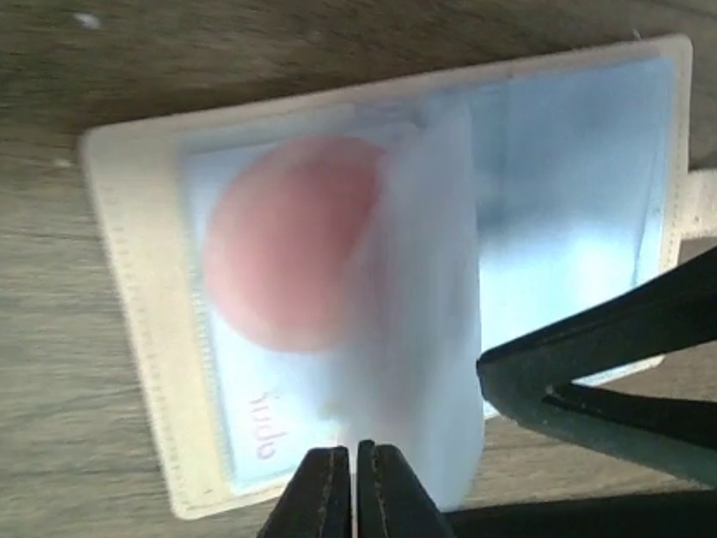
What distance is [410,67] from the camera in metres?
0.16

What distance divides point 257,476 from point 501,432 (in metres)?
0.08

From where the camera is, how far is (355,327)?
0.568ft

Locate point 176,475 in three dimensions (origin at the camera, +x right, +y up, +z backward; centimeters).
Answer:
(-4.6, -5.2, -17.2)

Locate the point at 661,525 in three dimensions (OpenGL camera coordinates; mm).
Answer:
(38, -32, -85)

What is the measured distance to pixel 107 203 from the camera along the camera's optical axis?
14.1 cm

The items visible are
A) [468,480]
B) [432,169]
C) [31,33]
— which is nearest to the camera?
[31,33]

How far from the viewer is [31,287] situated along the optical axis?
14.6 cm

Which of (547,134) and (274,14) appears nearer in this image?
(274,14)

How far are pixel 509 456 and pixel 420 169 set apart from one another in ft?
0.35

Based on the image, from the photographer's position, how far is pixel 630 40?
177 mm

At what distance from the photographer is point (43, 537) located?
170 millimetres

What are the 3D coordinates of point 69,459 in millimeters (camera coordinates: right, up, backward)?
(-70, -46, -164)

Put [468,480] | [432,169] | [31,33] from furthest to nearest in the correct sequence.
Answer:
[468,480] > [432,169] > [31,33]

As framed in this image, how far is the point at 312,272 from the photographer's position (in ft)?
0.54

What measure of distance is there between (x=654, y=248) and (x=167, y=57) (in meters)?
0.15

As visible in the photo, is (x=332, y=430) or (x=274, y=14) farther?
(x=332, y=430)

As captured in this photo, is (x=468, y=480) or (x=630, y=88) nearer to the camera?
(x=630, y=88)

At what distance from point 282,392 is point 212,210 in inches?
2.02

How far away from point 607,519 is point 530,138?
0.10 meters

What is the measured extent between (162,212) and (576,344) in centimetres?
9.0

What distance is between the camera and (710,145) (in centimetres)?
20.1

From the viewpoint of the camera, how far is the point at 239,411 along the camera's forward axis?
16.9cm
